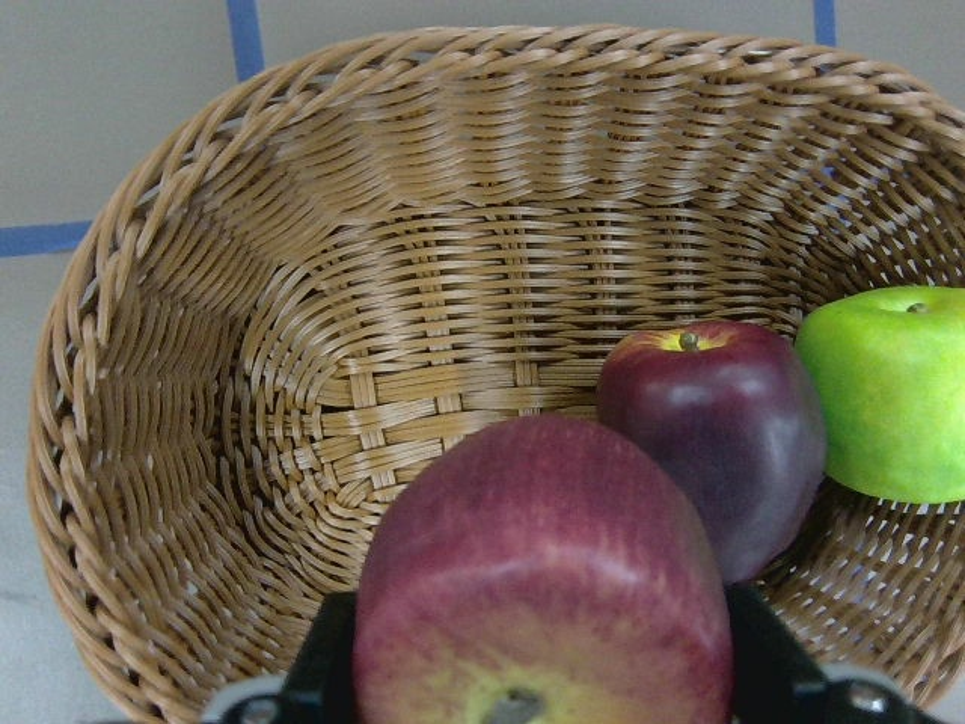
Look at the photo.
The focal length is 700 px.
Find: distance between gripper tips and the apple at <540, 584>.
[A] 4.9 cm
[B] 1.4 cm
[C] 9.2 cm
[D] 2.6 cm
[A] 4.9 cm
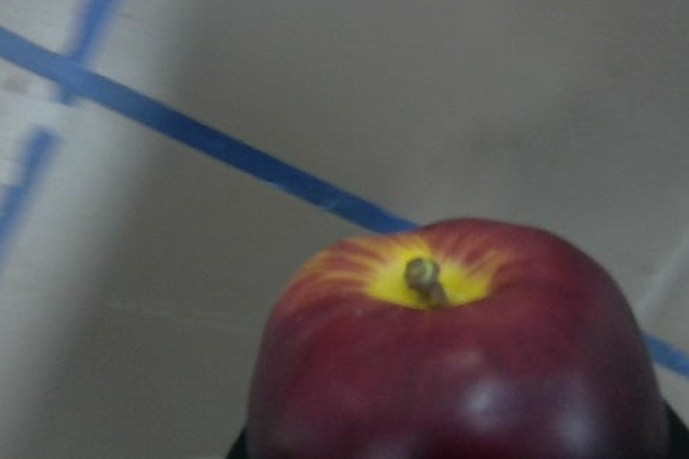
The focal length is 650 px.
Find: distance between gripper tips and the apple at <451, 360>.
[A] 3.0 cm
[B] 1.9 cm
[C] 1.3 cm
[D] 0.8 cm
[A] 3.0 cm
